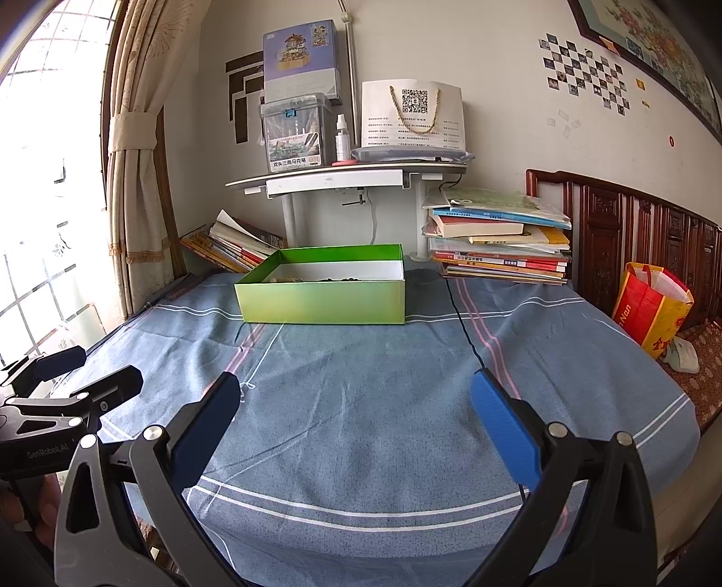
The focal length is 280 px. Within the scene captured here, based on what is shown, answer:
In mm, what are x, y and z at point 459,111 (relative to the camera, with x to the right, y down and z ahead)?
(237, -420, 511)

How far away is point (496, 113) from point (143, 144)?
2.918 ft

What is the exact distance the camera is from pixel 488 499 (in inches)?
6.26

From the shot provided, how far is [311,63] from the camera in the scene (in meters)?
0.509

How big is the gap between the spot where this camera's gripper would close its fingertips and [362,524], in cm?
14.1

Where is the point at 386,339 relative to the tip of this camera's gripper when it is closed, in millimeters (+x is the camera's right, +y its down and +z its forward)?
(41, 29, 259)

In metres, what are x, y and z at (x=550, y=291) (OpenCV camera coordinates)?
(0.384, -0.004, 0.457)

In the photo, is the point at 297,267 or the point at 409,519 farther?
the point at 297,267

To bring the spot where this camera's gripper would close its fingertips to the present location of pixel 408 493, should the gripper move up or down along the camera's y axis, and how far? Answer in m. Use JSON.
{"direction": "down", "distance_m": 0.125}

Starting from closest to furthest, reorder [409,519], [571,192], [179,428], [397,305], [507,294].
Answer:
[179,428] → [409,519] → [397,305] → [507,294] → [571,192]

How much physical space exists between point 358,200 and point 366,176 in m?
0.295

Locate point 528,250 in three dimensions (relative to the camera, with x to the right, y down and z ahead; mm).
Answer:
(345, -86, 480)

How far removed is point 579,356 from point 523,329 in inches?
3.99

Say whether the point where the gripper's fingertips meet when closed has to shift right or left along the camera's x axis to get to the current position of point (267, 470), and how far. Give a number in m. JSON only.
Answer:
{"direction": "left", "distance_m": 0.082}

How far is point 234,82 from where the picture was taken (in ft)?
1.969

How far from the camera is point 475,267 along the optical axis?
0.538m

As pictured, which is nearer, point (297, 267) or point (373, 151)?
point (373, 151)

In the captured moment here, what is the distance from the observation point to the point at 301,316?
0.431m

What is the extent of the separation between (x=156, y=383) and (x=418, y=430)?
1.147 ft

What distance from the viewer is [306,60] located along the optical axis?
1.661 ft

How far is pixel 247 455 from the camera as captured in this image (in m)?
0.218

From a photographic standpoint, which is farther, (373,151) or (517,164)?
(517,164)

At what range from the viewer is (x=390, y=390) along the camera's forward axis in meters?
0.296

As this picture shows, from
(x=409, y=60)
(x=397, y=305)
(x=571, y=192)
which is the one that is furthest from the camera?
(x=571, y=192)

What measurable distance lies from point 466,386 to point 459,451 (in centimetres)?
8.7

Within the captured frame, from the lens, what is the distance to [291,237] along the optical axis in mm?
723

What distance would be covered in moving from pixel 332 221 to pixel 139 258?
521 millimetres
